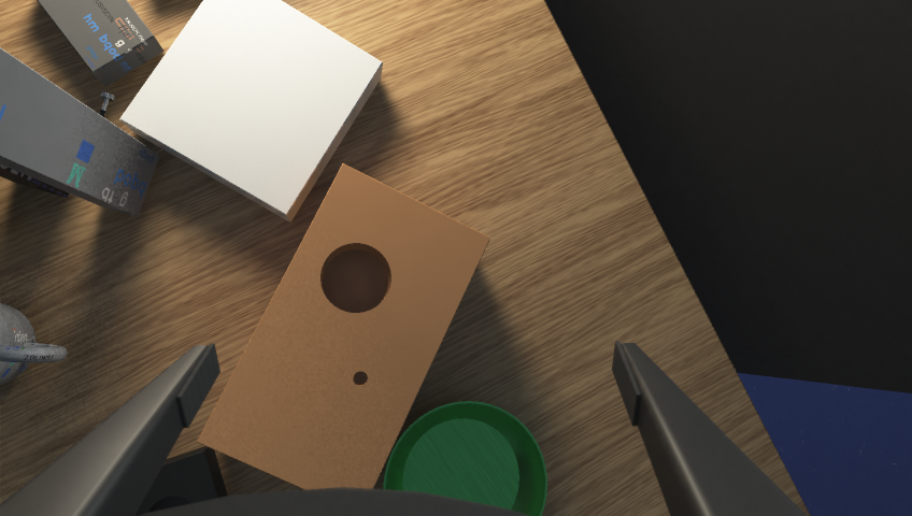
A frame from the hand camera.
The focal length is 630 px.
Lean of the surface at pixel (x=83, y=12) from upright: 90 degrees
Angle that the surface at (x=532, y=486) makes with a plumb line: 37 degrees
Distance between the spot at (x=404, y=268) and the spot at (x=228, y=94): 19.1 centimeters
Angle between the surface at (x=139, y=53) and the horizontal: 90 degrees
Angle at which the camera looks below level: 79 degrees
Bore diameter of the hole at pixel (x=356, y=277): 4.9 centimeters
